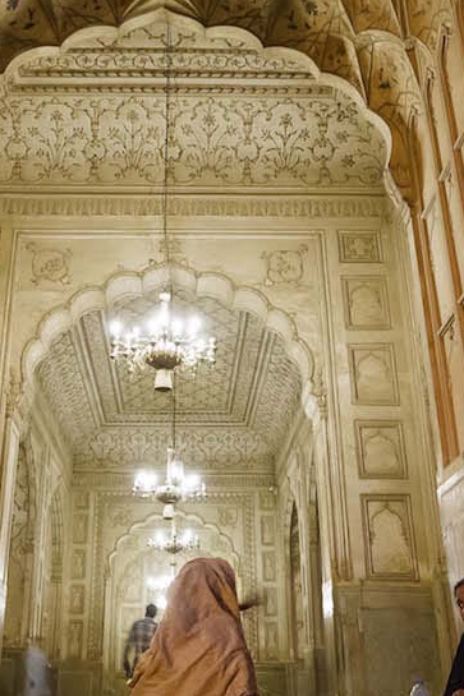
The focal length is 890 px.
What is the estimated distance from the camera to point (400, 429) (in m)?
9.67

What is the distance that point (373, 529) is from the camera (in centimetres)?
936

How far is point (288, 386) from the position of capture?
1419cm

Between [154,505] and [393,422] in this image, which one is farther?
[154,505]

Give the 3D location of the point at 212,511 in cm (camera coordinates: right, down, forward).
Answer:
(-40, 317, 1802)

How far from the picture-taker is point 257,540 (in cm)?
1773

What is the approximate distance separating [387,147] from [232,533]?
12.3 meters

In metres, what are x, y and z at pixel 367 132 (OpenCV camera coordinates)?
(1.49, -2.38, 9.77)

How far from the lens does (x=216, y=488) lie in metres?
18.1

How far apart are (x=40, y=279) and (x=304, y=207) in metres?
3.17

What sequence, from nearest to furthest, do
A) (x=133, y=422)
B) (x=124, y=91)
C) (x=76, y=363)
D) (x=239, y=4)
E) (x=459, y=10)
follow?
(x=459, y=10)
(x=239, y=4)
(x=124, y=91)
(x=76, y=363)
(x=133, y=422)

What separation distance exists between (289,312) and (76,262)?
2.49 meters

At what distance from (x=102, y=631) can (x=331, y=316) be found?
9.57 meters

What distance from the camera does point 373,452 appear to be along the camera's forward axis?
9637 mm

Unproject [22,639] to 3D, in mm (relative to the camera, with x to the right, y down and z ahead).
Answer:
(-3090, 4249, 13499)

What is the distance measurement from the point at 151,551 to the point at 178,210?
9683mm

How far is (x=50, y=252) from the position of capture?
1013 cm

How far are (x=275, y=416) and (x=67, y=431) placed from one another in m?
3.78

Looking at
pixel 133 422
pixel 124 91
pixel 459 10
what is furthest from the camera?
pixel 133 422

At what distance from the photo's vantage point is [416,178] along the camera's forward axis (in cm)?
668

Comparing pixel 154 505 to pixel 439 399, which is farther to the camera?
pixel 154 505

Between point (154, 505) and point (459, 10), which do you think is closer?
point (459, 10)

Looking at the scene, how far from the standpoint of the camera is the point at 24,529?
45.8 ft
